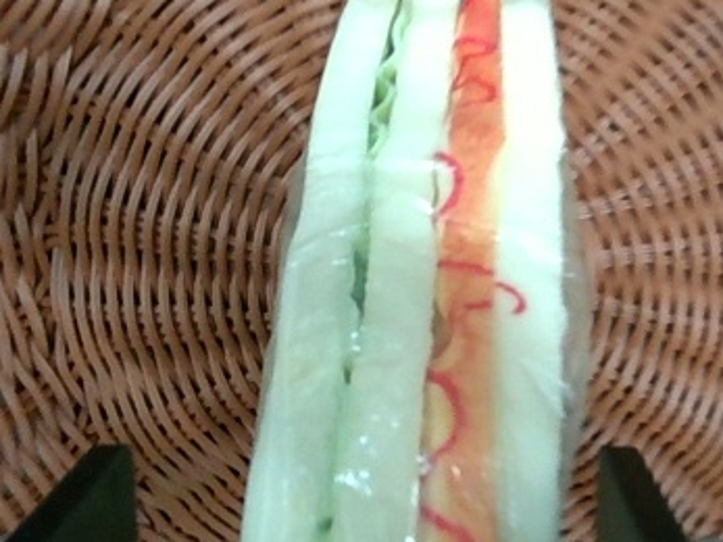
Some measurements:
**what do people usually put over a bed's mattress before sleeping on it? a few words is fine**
a fitted sheet

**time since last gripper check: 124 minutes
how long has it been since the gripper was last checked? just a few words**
124 minutes

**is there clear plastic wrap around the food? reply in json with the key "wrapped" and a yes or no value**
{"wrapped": "yes"}

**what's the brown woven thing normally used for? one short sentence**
it's normally used for holding or carrying things.

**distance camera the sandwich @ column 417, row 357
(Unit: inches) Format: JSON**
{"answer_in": 5.2}

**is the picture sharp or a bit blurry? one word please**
blurry

